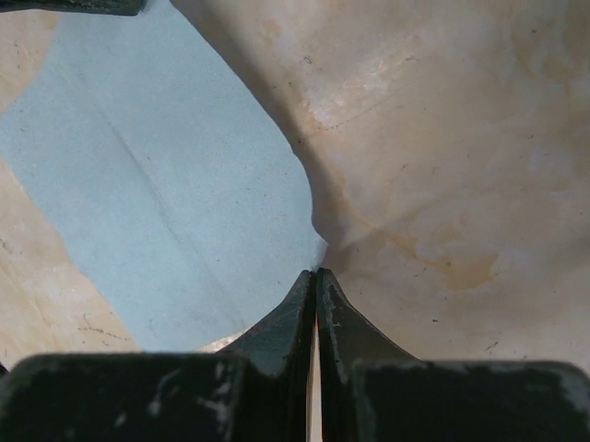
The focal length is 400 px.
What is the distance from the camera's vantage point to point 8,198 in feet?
0.688

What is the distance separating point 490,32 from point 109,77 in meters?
0.137

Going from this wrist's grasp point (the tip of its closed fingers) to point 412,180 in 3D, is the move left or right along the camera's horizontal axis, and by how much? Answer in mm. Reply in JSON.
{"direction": "right", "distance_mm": 32}

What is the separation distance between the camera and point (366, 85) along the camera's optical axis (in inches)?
5.11

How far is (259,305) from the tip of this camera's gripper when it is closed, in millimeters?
33

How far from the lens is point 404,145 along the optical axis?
0.132 m

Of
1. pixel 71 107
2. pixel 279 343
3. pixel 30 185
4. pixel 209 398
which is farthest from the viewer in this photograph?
pixel 30 185

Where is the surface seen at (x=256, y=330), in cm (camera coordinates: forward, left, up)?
(9.1, 0.8, -2.5)

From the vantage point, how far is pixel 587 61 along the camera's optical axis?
4.16 inches

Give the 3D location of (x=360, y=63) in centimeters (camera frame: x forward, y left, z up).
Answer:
(12.8, -2.2, 5.1)

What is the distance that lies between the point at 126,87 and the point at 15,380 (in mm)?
146

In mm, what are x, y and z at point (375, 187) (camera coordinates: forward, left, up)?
(140, -29, 12)

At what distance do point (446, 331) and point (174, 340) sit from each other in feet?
0.415

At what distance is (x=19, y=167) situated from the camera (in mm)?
197

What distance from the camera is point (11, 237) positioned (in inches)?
8.63

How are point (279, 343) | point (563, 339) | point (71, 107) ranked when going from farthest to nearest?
point (71, 107) > point (563, 339) > point (279, 343)

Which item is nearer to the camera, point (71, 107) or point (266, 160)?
point (266, 160)

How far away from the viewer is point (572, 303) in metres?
0.128

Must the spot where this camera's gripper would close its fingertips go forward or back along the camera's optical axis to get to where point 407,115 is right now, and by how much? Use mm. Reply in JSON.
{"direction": "back", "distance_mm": 20}

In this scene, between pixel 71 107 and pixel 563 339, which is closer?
pixel 563 339

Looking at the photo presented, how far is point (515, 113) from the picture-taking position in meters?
0.116

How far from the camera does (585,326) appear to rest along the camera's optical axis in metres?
0.128

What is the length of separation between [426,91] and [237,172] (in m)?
0.073

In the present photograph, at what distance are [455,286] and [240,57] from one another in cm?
11.3

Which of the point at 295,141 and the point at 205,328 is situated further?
the point at 205,328

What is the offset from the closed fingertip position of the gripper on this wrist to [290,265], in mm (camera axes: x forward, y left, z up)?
(7, 10, 4)
